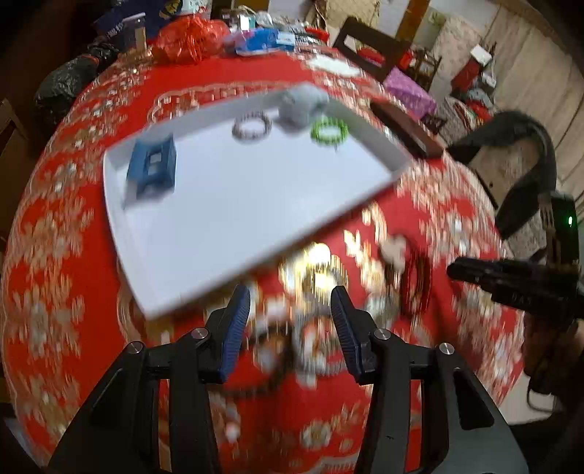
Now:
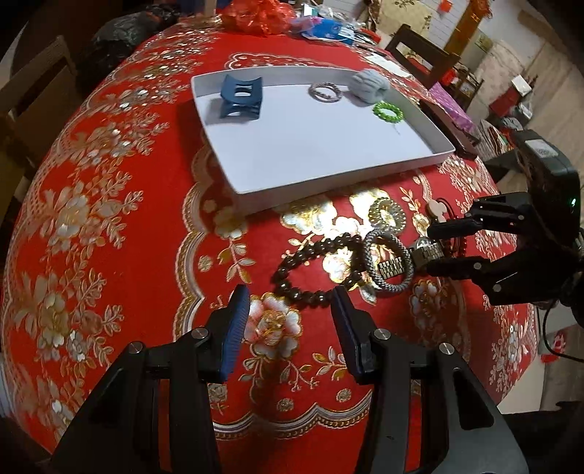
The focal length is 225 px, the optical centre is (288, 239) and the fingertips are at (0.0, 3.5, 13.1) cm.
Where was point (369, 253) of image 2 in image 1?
[302, 339]
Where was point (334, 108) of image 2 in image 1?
[262, 146]
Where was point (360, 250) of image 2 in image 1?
[290, 338]
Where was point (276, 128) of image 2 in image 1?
[193, 196]
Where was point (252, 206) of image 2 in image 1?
[170, 312]
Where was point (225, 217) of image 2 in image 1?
[153, 320]
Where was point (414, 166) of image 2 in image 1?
[363, 199]
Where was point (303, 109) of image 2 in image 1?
[225, 158]
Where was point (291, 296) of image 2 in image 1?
[235, 392]
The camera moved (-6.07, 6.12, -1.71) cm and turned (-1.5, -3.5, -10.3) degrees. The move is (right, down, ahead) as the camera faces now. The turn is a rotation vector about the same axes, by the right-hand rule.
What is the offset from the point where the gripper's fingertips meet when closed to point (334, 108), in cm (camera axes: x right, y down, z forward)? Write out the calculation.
Same point in image 1: (262, 146)
Lens distortion: too large to triangulate
Depth ≈ 27.3 cm
Right of the camera ≈ 6.4 cm
Down from the camera ≈ -18.3 cm
Offset = (right, down, depth) - fingertips = (6.4, -18.3, 27.3) - (0.0, 3.5, 13.1) = (6.4, -21.8, 14.2) cm
Would the fingertips close on that exact spot? no
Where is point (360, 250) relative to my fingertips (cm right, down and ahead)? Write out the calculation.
Same point in image 1: (290, 338)
Lens distortion: small
Corrected for the turn = (290, 338) rotated by (1.5, 3.5, 10.3) degrees = (287, 331)
Parallax in y = 331 - 250 = 81 px
Pixels from centre = 331 - 239 = 92 px
Depth = (focal length × move down - pixels from centre × move ahead) / parallax = (225 × 6.12 - 92 × (-1.71)) / 81 = (1377 - (-157.32)) / 81 = 1534.32 / 81 = 18.9 cm
Right of the camera ≈ 6.3 cm
Down from the camera ≈ 1.0 cm
Offset = (right, down, depth) - fingertips = (6.3, 1.0, 18.9) - (0.0, 3.5, 13.1) = (6.3, -2.5, 5.8) cm
Would the fingertips close on that exact spot? no
